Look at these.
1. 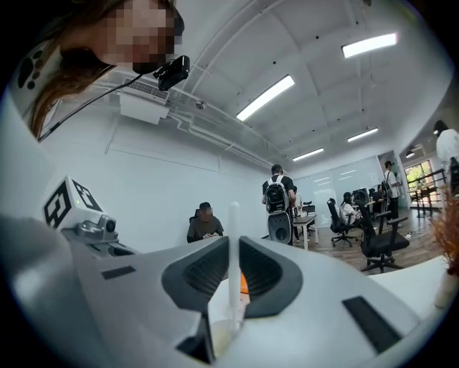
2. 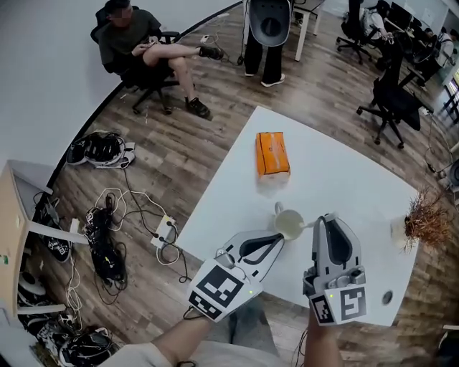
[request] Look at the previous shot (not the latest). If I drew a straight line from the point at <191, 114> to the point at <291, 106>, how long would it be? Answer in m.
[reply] I get 2.62 m.
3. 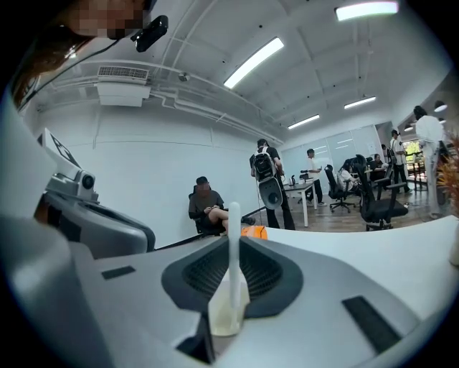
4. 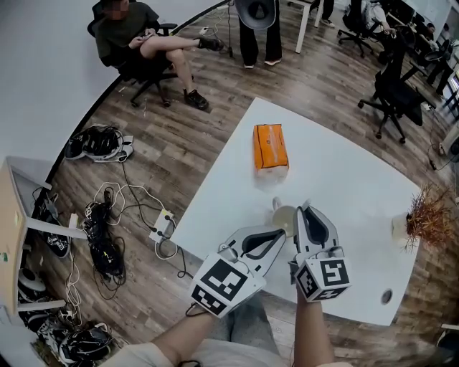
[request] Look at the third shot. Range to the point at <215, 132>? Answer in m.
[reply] 2.82 m or so.
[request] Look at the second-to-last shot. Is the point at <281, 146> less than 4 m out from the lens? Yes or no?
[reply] No.
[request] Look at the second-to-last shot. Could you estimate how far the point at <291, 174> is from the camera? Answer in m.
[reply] 4.59 m or so.
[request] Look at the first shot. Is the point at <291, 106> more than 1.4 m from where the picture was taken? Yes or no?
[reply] Yes.
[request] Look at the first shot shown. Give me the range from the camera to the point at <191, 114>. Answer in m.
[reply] It's about 1.94 m away.
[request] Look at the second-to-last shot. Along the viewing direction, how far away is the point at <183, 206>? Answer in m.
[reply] Somewhere near 2.03 m.
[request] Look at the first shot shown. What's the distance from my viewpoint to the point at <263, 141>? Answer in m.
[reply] Close to 4.04 m.
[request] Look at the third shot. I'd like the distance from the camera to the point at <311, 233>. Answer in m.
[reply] Around 0.39 m.
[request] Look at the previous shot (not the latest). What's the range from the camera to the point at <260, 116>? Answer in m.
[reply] It's about 3.70 m away.
